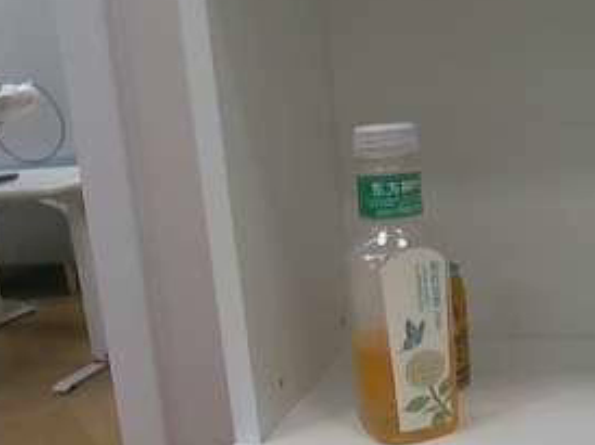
**Question:** Pixel (64, 294) is how far from the camera, in meters? Format: JSON
**Answer:** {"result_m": 4.710}

**Question:** Depth-wise, which is further back, pixel (485, 328) or pixel (378, 213)? Format: JSON
**Answer:** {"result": "pixel (485, 328)"}

**Question:** depth from camera for pixel (259, 335)
Report lengths in meters. Format: JSON
**Answer:** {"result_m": 0.577}

**Question:** how far away is pixel (580, 359) from the camera in this shot
Report lengths in meters. Format: JSON
**Answer:** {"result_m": 0.666}

**Question:** distance from camera to pixel (90, 146), in meters? Format: JSON
**Answer:** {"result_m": 0.844}

